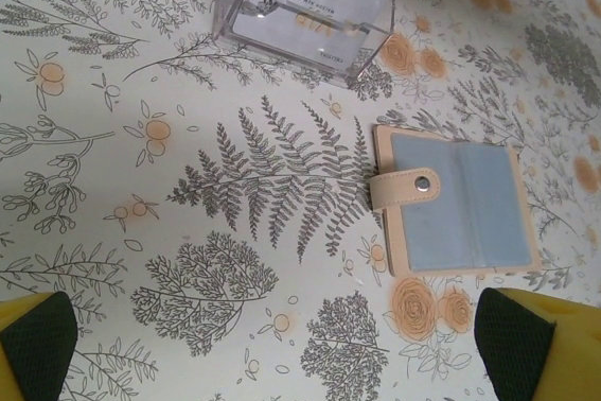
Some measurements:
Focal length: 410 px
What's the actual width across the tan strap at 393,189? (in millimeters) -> 21 millimeters
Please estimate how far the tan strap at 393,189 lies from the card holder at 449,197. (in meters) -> 0.063 meters
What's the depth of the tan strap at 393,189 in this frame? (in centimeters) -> 25.8 centimeters
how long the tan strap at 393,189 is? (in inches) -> 1.7 inches
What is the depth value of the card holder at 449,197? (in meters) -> 0.294 meters
